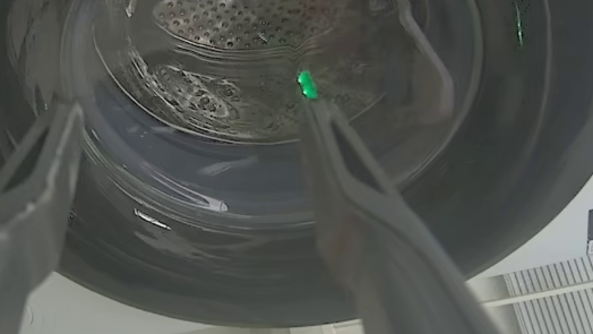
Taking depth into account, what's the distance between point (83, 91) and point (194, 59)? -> approximately 0.095 m
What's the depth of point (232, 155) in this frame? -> approximately 0.523 m
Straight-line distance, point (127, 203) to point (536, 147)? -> approximately 0.324 m
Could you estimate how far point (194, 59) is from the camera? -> approximately 0.449 m
